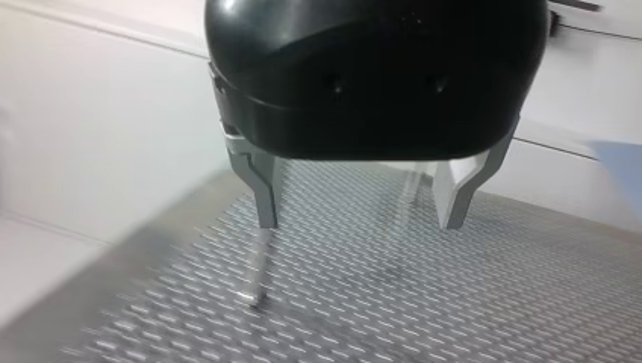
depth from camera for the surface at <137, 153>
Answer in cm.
~139.1 cm

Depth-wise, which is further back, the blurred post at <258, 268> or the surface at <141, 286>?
the blurred post at <258, 268>

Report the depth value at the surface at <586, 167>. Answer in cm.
~114.8 cm

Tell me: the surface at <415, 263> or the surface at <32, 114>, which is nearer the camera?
the surface at <415, 263>

